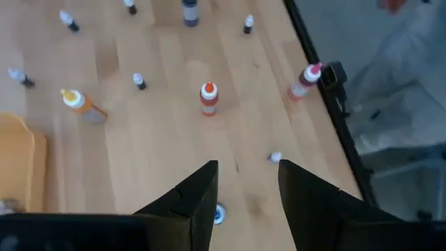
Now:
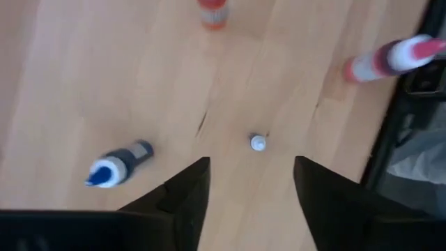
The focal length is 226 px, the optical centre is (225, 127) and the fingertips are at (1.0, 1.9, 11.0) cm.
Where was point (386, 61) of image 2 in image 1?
[306, 80]
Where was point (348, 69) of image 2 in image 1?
[291, 94]
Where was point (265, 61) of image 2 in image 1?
[248, 115]
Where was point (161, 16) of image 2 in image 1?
[180, 123]
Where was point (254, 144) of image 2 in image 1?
[275, 156]
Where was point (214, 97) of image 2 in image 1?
[235, 149]
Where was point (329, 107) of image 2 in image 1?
[297, 118]
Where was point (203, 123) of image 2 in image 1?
[238, 165]
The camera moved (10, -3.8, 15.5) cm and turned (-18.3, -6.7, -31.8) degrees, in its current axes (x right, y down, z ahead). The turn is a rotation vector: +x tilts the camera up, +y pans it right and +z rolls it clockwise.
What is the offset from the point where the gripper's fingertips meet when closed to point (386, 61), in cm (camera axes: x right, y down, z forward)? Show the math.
In image 1: (306, 80)
Lens distortion: small
With the camera's turn undone = (306, 80) rotated by (18.3, 6.7, 31.8) degrees = (382, 64)
Parallax in x = 382 - 386 = -4 px, too small to triangulate
Estimated depth ≈ 22.3 cm
Right of the camera ≈ 16.1 cm
Down from the camera ≈ -6.7 cm
From the fingertips = (right, down, depth) - fingertips = (16.1, -6.7, 22.3) - (1.0, 1.9, 11.0) = (15.1, -8.6, 11.3) cm
Would closing now pinch that exact spot? no
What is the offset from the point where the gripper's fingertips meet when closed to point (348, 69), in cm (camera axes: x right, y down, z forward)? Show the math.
In image 1: (291, 94)
Lens distortion: small
With the camera's turn undone = (291, 94) rotated by (18.3, 6.7, 31.8) degrees = (356, 69)
Parallax in x = 356 - 348 = 8 px, too small to triangulate
Estimated depth ≈ 28.8 cm
Right of the camera ≈ 15.8 cm
Down from the camera ≈ -7.5 cm
From the fingertips = (right, down, depth) - fingertips = (15.8, -7.5, 28.8) - (1.0, 1.9, 11.0) = (14.8, -9.4, 17.8) cm
Would closing now pinch that exact spot? no
